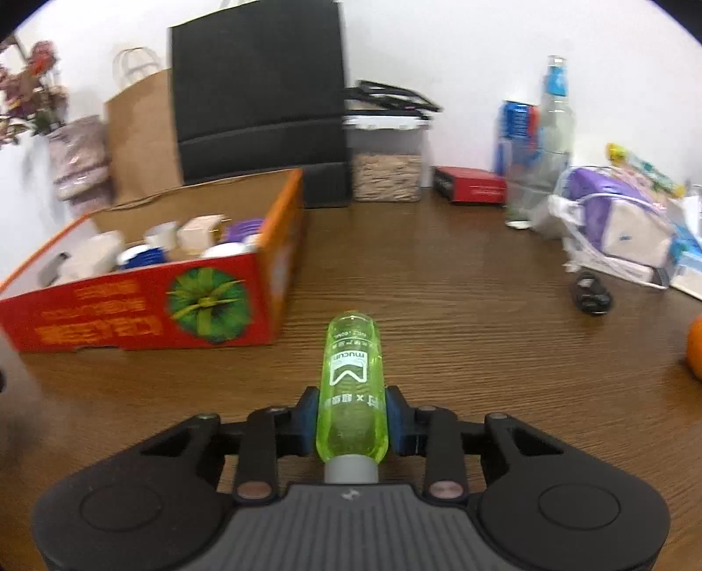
Question: How far is the surface at 621,431 from where the picture was taken? Measure in m.
Answer: 0.135

Question: quick q: the surface at 362,83 farther from cam than the surface at 257,245? True or false?
Answer: True

Question: Tell me the distance between the camera and the surface at 274,313. Measure in m.
Answer: 0.206

Question: What's the camera depth reading for the surface at 153,145? Measure in m.
Answer: 0.409

Question: Where along the depth axis is the surface at 356,309, counting from the camera? Measure in m.
Answer: 0.240

Question: The surface at 621,431 is how far from the surface at 495,285? Measure in m.
Answer: 0.161

